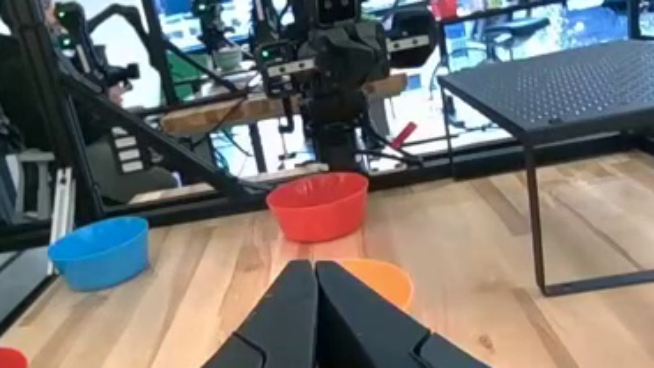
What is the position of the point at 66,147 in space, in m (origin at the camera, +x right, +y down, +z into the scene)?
(-0.350, -0.050, 0.740)

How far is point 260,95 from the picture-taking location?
1.767 meters

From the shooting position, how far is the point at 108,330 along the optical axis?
1.713 feet

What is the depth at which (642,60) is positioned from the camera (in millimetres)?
567

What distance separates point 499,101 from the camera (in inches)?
20.71

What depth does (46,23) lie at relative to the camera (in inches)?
27.56

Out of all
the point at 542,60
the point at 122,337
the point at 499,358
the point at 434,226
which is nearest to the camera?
the point at 499,358

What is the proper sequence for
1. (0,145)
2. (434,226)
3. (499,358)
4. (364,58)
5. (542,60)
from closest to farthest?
(499,358) < (364,58) < (434,226) < (542,60) < (0,145)

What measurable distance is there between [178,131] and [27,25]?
1100 millimetres

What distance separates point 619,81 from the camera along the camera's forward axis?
1.672ft

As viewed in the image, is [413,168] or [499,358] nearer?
[499,358]

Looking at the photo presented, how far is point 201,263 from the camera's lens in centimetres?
63.8

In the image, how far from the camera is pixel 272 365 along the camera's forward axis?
6.6 cm

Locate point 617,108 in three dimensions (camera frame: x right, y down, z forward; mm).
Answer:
(205, -54, 428)

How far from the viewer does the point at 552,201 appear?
63.5 cm

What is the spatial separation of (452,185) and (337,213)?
0.184 metres

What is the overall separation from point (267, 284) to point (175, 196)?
341 millimetres

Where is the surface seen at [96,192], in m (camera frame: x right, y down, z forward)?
(-0.327, 0.012, 0.784)

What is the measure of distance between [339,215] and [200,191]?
0.302 metres

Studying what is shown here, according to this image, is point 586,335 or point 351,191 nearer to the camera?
point 586,335

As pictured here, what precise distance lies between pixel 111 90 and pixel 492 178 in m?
1.675

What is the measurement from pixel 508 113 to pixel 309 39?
8.97 inches

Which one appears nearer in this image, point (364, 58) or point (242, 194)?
point (364, 58)
